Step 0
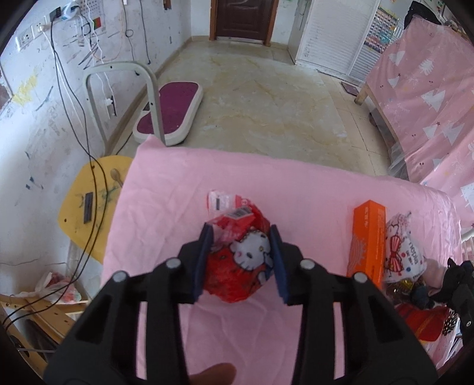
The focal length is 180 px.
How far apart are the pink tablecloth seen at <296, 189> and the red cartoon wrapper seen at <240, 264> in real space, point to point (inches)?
approximately 3.2 inches
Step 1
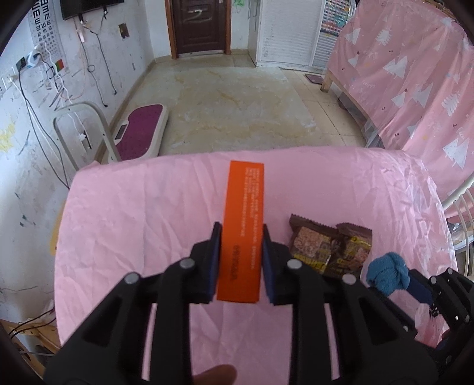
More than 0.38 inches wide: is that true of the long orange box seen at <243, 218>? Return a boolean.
true
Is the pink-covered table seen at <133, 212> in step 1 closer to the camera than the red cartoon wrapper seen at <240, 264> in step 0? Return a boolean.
false
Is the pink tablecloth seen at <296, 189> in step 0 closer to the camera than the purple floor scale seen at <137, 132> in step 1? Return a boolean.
true
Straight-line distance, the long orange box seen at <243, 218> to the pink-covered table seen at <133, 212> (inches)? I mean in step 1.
approximately 4.5 inches
